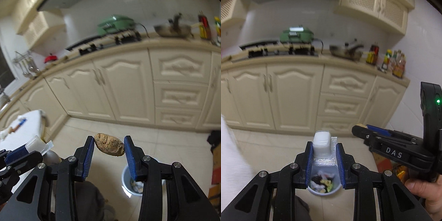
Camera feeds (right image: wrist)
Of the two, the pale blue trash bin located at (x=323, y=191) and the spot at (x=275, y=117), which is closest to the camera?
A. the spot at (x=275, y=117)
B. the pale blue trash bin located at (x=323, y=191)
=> B
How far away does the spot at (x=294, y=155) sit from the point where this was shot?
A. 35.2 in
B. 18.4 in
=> A
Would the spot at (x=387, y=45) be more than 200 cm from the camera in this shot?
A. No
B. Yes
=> A
